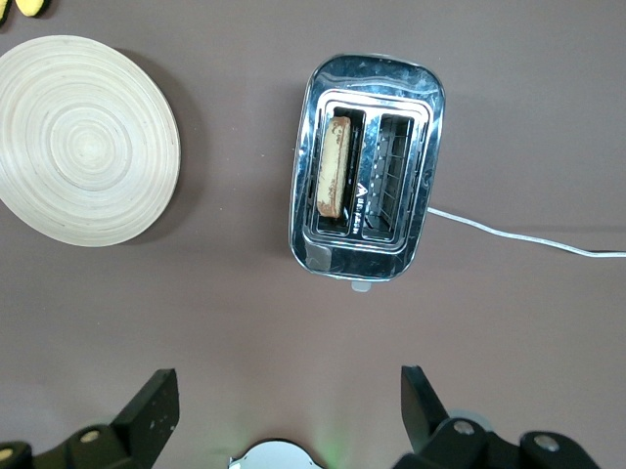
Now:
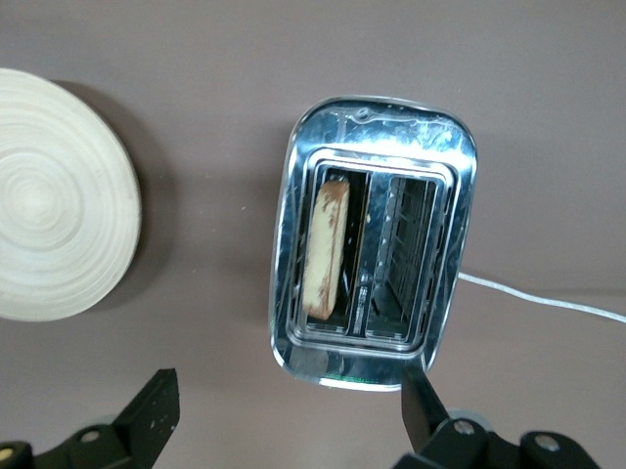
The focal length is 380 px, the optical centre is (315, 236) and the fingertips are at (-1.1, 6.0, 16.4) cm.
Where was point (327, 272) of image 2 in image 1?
[335, 176]
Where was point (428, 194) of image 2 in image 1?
[409, 129]
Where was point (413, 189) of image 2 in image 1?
[400, 134]
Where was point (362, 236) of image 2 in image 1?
[360, 160]
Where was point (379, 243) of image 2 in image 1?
[372, 164]
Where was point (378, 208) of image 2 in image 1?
[371, 137]
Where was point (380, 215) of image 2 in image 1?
[373, 142]
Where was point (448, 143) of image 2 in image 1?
[423, 87]
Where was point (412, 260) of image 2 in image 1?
[397, 185]
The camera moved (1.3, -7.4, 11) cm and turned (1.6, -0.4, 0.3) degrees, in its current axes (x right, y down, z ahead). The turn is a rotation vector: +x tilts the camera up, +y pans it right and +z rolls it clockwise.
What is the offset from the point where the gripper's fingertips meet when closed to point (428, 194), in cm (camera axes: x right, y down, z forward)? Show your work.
Match in image 1: (409, 129)
Lens distortion: small
With the camera's turn undone = (409, 129) rotated by (-1.6, 0.4, -0.3) degrees = (411, 140)
Disparity in y = 140 - 194 = -54 px
Pixels from centre = 140 - 236 = -96 px
Depth = (focal length * move down - pixels from centre * move ahead) / disparity = (380 * (-7.4) - (-96) * 11) / (-54) = (-2812 - (-1056)) / (-54) = -1756 / (-54) = 32.5 cm
Right of the camera = (x - centre x) * depth / focal length = (428 - 315) * 32.5 / 380 = 9.7 cm
Down from the camera = (y - centre y) * depth / focal length = (194 - 236) * 32.5 / 380 = -3.6 cm
From the fingertips = (right, down, depth) - fingertips = (9.7, -3.6, 32.5) - (-1.1, 6.0, 16.4) = (10.8, -9.6, 16.1) cm
Between the fingers? no
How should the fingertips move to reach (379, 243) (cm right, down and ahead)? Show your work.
Match in image 1: (372, 164)
Lens distortion: small
With the camera's turn undone = (372, 164) rotated by (-1.6, 0.4, -0.3) degrees = (374, 175)
Disparity in y = 175 - 243 = -68 px
Pixels from centre = 175 - 236 = -61 px
Depth = (focal length * move down - pixels from centre * move ahead) / disparity = (380 * (-7.4) - (-61) * 11) / (-68) = (-2812 - (-671)) / (-68) = -2141 / (-68) = 31.5 cm
Right of the camera = (x - centre x) * depth / focal length = (379 - 315) * 31.5 / 380 = 5.3 cm
Down from the camera = (y - centre y) * depth / focal length = (243 - 236) * 31.5 / 380 = 0.6 cm
From the fingertips = (right, down, depth) - fingertips = (5.3, 0.6, 31.5) - (-1.1, 6.0, 16.4) = (6.4, -5.4, 15.1) cm
Between the fingers? no
